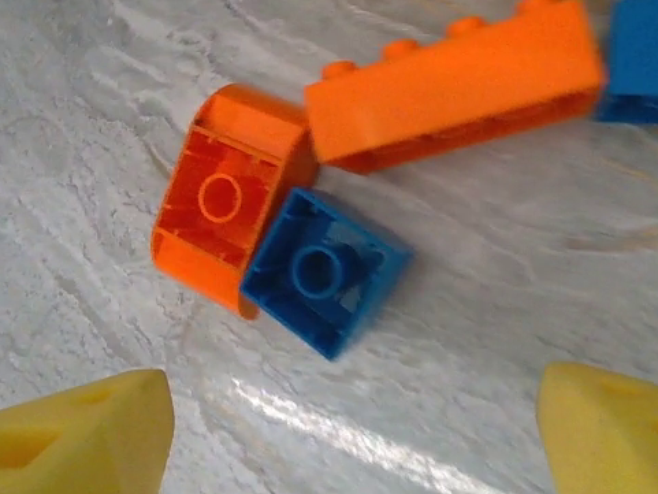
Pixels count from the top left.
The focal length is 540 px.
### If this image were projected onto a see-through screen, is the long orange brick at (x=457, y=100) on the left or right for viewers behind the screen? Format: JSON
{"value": "left"}

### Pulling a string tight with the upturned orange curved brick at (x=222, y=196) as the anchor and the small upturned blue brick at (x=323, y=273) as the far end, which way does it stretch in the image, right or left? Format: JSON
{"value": "right"}

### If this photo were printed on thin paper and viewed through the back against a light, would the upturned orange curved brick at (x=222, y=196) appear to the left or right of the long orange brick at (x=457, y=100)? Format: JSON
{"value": "right"}

